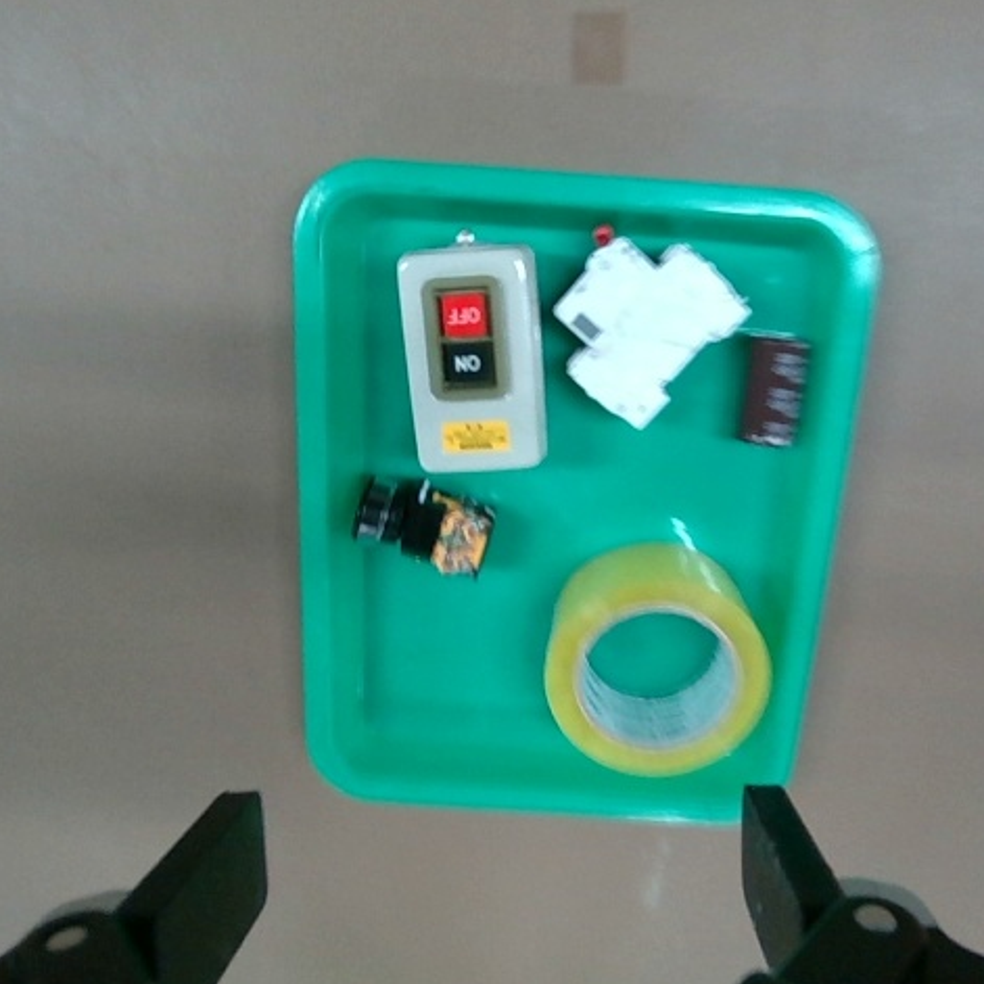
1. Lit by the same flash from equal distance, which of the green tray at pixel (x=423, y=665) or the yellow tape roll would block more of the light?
the green tray
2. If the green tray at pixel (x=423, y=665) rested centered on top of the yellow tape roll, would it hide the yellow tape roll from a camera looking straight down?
yes
